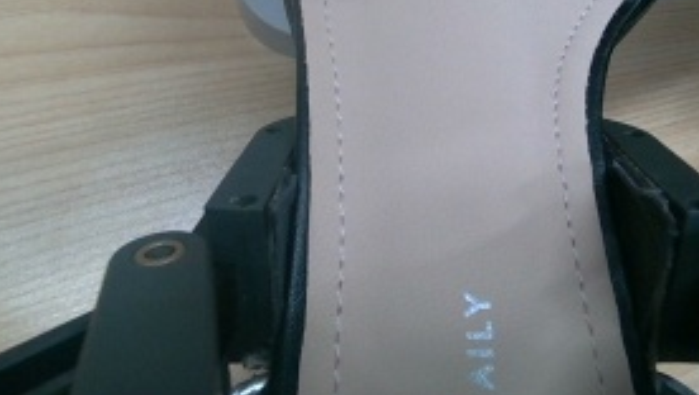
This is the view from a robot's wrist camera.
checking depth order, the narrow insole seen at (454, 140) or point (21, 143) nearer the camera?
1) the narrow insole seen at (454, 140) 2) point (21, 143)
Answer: 1) the narrow insole seen at (454, 140)
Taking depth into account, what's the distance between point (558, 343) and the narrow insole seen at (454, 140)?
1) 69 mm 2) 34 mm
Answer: 2) 34 mm
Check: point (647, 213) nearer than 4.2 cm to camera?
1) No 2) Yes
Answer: 1) No
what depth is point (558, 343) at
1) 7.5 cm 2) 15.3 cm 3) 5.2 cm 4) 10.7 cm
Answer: 1) 7.5 cm
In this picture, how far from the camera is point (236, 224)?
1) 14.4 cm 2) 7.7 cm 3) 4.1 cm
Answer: 2) 7.7 cm
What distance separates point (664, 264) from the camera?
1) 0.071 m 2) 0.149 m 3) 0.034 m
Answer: 1) 0.071 m
